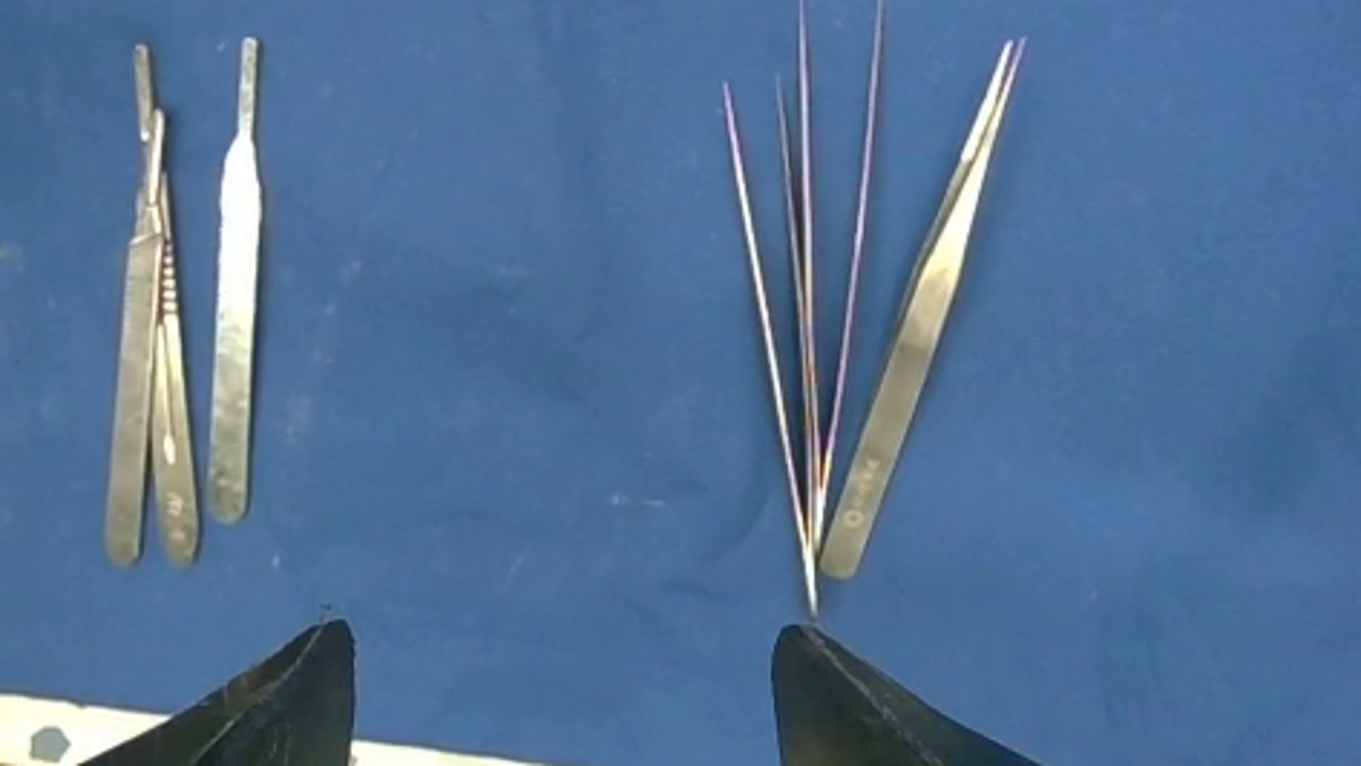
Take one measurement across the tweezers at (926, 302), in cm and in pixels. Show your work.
Physical size ≈ 13.3 cm
Edges: (835, 578), (1013, 42)
Apparent size = √((1013 − 835)² + (578 − 42)²) = 565 px
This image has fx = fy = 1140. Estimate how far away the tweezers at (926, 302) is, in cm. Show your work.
Depth = focal length × physical size ÷ apparent size = 1140 × 13.3 ÷ 565 = 26.8 cm
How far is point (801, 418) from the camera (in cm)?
28.4
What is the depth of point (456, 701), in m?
0.321
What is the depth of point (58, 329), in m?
0.303
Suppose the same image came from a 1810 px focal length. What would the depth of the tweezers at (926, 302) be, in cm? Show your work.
Depth = focal length × physical size ÷ apparent size = 1810 × 13.3 ÷ 565 = 42.6 cm
